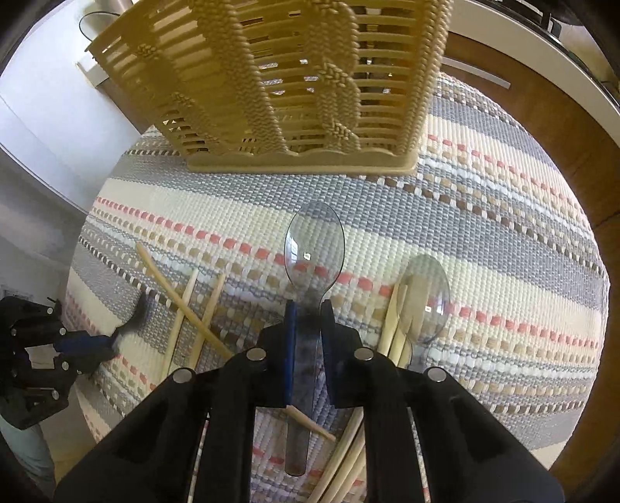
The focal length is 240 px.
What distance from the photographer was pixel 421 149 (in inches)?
6.02

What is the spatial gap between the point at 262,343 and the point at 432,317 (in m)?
0.095

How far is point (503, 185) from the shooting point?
5.27 inches

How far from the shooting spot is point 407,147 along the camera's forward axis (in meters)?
0.124

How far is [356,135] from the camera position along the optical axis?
12.3 centimetres

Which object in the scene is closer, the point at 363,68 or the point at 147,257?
the point at 363,68

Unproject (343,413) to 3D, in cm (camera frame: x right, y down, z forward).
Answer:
(1.9, 9.2, 11.2)

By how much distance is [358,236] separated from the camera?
5.58 inches

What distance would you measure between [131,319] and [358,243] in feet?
0.608

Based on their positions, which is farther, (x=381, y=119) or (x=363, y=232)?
(x=363, y=232)

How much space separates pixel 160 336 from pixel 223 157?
14.0 cm

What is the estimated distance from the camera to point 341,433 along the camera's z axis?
108mm

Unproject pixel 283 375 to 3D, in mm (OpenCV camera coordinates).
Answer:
(-8, 41, 71)

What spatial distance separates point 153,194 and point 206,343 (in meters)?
0.146

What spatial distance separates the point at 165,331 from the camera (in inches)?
5.62

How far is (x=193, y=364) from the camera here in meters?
0.132

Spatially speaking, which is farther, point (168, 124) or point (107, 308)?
point (107, 308)

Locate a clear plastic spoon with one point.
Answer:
[314,248]
